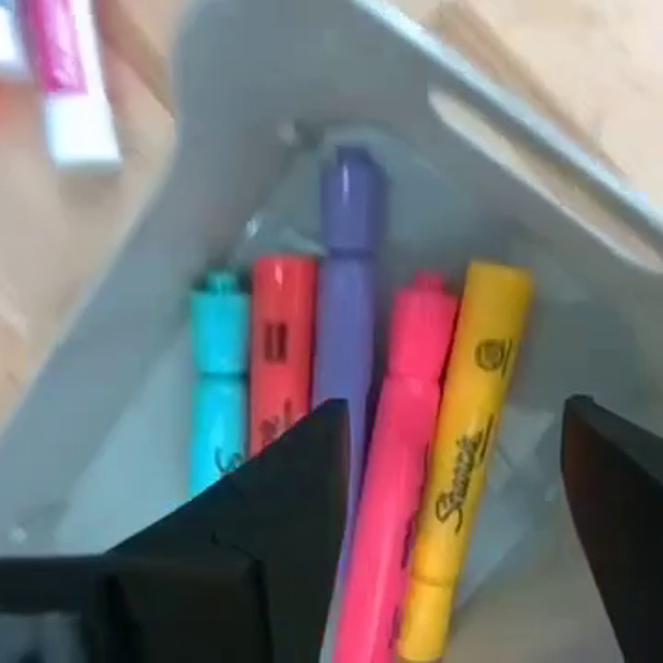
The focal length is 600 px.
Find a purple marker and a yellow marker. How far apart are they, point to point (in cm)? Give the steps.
Purple marker: at (352, 177), depth: about 16.3 cm
Yellow marker: at (496, 297), depth: about 15.8 cm
Difference in the image plane: about 5.0 cm
Depth difference = 16.3 - 15.8 = 0.5 cm
Straight-line distance = sqrt(difference in the image plane^2 + depth difference^2) = sqrt(5.0^2 + 0.5^2) = 5.0 cm
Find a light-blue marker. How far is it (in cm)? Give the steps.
Position in the image: (218, 301)
Edges: (198, 384), (246, 385)
Apparent span = sqrt((246 - 198)^2 + (385 - 384)^2) = 48 px
Real span: about 1.4 cm
Depth = focal length * real span / apparent span = 600 * 1.4 / 48 = 17.5 cm
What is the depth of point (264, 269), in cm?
16.7
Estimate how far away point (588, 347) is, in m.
0.175
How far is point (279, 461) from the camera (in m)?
0.078
